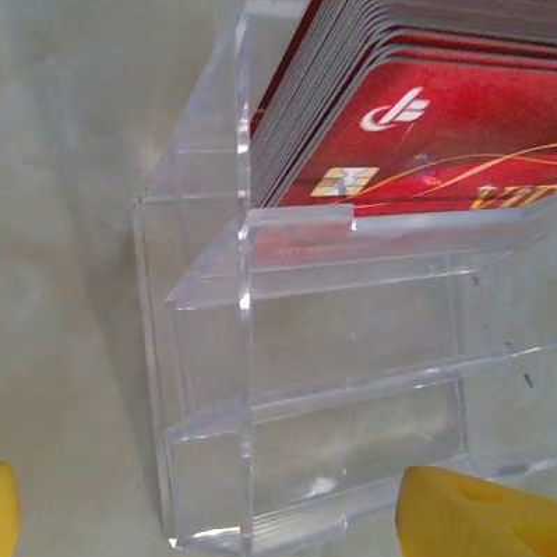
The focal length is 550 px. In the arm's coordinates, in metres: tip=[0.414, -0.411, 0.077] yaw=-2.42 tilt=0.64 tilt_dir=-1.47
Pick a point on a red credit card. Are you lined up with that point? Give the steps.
Red credit card: at (433, 134)
Spot straight below the gripper: (125, 433)
Error right in the picture ~ 0.036 m
Error up in the picture ~ 0.062 m
Picture right, in the arm's axes = (cos(yaw), sin(yaw)) = (cos(-2.42), sin(-2.42)) = (-0.751, -0.661)
Picture up, in the arm's axes = (-sin(yaw), cos(yaw)) = (0.661, -0.751)
Move = error right * picture right + error up * picture up = 0.036 * (-0.751, -0.661) + 0.062 * (0.661, -0.751) = (0.014, -0.070) m
New position = tip + move = (0.414, -0.411) + (0.014, -0.070) = (0.428, -0.481) m
Length of the move = sqrt(0.014**2 + (-0.070)**2) = 0.071 m
Lined up (within 0.02 m)? 0.071 >= 0.02, so no
